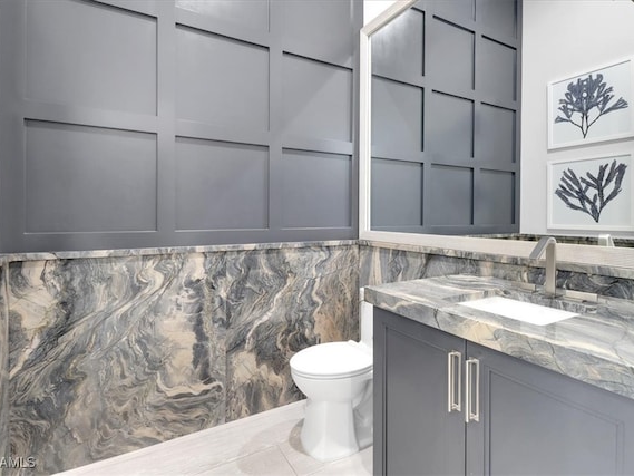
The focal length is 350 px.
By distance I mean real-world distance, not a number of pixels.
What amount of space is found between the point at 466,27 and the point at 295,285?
170 centimetres

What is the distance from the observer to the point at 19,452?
5.04 ft

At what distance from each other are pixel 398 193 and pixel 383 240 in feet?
1.02

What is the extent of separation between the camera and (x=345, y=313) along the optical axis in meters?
2.44

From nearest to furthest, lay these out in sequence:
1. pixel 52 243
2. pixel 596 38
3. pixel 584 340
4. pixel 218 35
pixel 584 340, pixel 596 38, pixel 52 243, pixel 218 35

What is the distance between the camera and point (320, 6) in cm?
225

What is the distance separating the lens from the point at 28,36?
5.02ft

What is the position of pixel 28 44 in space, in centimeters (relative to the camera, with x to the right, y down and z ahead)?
(-126, -85, 153)

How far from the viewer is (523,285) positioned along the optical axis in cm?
144

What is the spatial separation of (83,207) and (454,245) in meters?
1.83

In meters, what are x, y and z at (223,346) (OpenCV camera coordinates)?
(-0.53, 0.61, 1.99)

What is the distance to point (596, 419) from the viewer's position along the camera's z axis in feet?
2.57

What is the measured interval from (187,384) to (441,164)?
182 cm

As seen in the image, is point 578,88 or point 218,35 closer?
point 578,88

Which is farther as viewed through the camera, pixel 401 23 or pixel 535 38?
pixel 401 23

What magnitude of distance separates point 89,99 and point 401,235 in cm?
177

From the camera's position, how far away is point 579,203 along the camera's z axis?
1375mm

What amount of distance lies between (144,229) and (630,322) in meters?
1.95

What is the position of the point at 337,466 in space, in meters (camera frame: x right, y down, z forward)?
(0.10, 1.10, 1.70)

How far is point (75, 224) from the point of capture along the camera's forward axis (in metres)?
1.64

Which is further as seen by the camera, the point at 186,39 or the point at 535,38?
the point at 186,39

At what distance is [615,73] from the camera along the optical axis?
125 cm

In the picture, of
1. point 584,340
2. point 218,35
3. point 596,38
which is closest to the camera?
point 584,340
